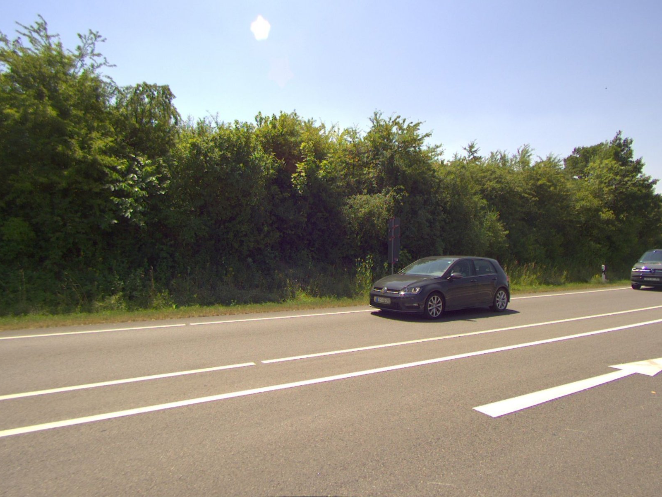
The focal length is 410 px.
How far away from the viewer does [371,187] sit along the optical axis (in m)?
20.9

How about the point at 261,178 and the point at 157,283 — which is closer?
the point at 157,283

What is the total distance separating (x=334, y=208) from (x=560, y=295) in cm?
880

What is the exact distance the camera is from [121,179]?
1192 cm

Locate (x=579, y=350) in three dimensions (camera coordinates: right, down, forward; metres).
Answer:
(3.85, 1.52, 6.51)

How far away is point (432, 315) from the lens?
9648 mm

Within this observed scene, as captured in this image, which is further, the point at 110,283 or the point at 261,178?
the point at 261,178

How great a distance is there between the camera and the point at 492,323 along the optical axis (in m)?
8.69

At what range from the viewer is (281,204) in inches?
600

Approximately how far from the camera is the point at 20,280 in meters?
10.3

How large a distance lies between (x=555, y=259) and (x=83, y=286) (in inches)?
1031

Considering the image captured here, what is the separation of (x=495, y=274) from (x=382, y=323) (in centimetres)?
428

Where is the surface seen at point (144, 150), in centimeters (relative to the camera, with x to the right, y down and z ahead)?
(-662, -335, 1415)

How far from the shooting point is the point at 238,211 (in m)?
14.6

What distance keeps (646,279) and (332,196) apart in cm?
1576

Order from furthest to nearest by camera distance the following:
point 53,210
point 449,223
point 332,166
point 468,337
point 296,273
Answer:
point 449,223 > point 332,166 > point 296,273 > point 53,210 > point 468,337

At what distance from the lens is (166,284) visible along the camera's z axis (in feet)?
39.0

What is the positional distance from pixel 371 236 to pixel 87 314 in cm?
1192

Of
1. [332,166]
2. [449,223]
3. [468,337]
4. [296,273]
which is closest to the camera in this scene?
[468,337]

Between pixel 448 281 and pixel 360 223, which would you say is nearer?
pixel 448 281

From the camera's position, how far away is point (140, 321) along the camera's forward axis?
8.20 m

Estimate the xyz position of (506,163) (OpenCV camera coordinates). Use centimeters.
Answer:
(1139, -533, 2721)

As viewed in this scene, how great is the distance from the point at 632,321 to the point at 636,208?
2702cm
